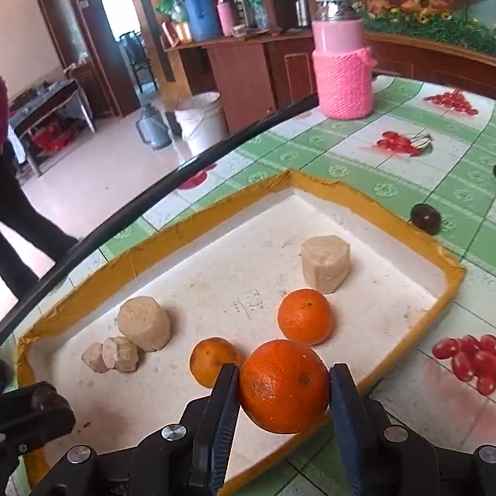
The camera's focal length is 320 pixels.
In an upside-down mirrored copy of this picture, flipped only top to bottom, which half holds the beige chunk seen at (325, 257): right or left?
right
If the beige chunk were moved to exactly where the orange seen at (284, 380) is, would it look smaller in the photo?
no
